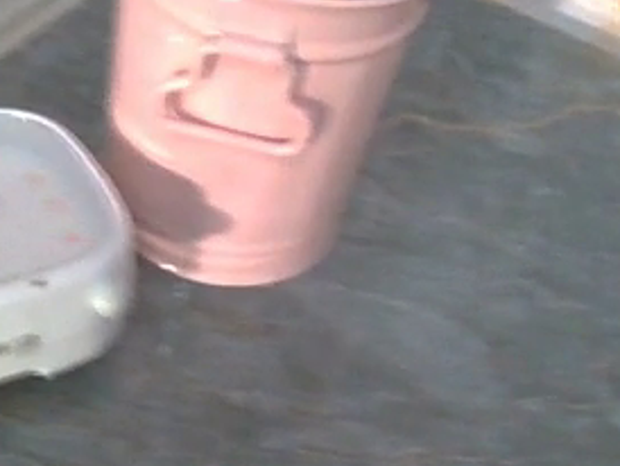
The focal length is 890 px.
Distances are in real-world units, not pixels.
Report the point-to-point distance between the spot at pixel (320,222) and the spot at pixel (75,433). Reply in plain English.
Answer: Somewhere around 4.3 inches.
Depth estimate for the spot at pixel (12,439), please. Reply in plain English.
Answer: The camera is 9.7 inches from the spot at pixel (12,439).
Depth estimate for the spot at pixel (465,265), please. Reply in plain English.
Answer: Its depth is about 13.7 inches.
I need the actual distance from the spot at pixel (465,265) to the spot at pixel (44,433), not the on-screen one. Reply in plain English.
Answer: 6.8 inches
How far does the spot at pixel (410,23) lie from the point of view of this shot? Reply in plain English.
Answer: The spot at pixel (410,23) sits about 10.3 inches away.
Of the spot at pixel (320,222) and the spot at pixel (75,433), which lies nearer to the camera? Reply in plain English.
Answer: The spot at pixel (75,433), it seems.
